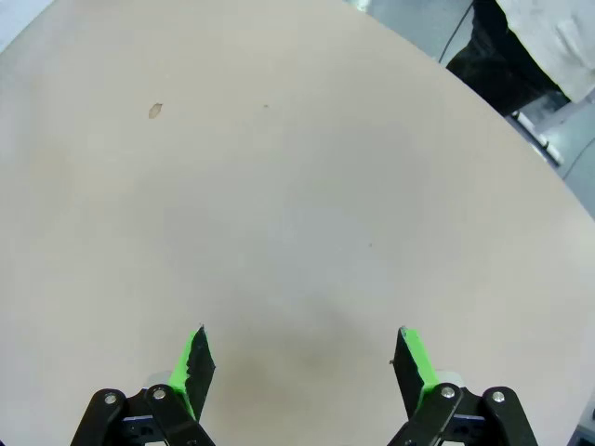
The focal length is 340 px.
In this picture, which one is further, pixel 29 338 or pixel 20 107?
pixel 20 107

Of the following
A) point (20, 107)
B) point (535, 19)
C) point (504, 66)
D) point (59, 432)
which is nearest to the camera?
point (59, 432)

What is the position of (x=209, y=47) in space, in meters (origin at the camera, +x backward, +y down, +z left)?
(-0.279, -0.178, 0.084)

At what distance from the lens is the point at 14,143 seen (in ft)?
0.78

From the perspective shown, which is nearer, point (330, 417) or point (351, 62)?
point (330, 417)

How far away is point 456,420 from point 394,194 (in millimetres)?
217

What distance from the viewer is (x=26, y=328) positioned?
0.21 metres

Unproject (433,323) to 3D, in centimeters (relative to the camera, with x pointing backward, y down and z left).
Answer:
(-26.1, 7.4, -11.3)

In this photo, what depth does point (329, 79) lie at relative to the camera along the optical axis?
28.9 centimetres

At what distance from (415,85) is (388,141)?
0.08 meters

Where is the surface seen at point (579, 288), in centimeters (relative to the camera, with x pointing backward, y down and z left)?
(-29.4, 6.3, -32.9)

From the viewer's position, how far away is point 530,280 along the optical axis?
283 millimetres

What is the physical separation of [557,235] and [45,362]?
20.40 inches

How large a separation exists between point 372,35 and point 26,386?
476mm

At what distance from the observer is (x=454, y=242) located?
277 mm

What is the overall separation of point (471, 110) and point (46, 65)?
459 millimetres

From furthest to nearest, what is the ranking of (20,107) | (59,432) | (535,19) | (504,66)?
(504,66) > (535,19) > (20,107) > (59,432)

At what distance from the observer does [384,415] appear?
0.24m

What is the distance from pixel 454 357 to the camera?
25.8 centimetres

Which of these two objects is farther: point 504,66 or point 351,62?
point 504,66

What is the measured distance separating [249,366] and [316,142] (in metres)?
0.19

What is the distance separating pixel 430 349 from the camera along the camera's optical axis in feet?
0.84

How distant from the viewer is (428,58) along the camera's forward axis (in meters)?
0.31
